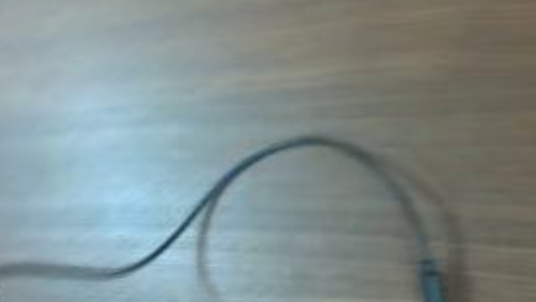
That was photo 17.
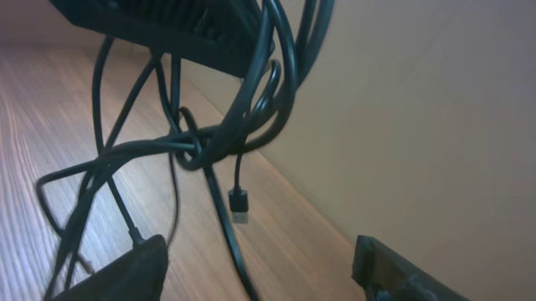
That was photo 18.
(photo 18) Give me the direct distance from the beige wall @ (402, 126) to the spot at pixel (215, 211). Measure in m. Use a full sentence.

A string stretched from the beige wall @ (402, 126) to the spot at pixel (215, 211) would measure 0.425 meters.

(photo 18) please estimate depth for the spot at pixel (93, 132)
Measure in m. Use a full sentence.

The spot at pixel (93, 132) appears at a camera distance of 0.619 meters.

